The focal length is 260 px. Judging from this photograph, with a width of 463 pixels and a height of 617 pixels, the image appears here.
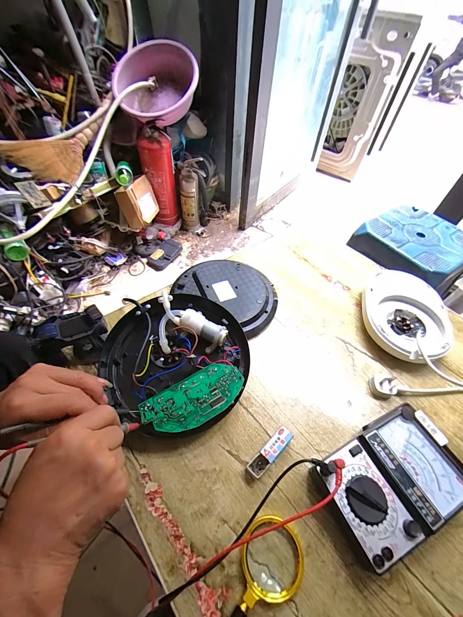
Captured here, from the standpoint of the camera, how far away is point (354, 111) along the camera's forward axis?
69.06 inches

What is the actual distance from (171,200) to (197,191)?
0.458 feet

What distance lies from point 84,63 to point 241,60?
621mm

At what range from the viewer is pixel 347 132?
1.82 metres

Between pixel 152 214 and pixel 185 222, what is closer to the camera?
pixel 152 214

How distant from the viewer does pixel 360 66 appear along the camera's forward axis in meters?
1.55

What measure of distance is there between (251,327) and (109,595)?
2.242ft

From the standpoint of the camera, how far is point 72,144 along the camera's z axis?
1.01 meters

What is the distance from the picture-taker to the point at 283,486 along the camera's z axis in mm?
334

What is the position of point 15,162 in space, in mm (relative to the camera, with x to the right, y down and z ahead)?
(-765, -518, 911)

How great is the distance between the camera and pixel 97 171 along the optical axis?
3.576 ft

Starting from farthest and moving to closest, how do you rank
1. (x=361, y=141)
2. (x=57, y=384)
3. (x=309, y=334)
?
(x=361, y=141), (x=309, y=334), (x=57, y=384)

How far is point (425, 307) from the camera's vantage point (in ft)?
1.65

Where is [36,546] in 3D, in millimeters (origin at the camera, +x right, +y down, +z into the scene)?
(-148, 180, 195)

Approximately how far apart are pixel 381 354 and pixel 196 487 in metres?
0.38

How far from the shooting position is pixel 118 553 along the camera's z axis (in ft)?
2.06

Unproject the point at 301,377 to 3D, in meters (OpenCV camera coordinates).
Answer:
(0.118, 0.117, 0.436)

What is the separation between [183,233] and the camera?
1.38 meters

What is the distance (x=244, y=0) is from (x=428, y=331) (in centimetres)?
123.6

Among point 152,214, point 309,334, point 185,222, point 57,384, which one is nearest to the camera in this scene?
point 57,384

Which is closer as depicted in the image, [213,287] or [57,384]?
[57,384]

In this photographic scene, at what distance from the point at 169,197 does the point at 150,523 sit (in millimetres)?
1269

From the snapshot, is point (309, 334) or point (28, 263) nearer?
point (309, 334)
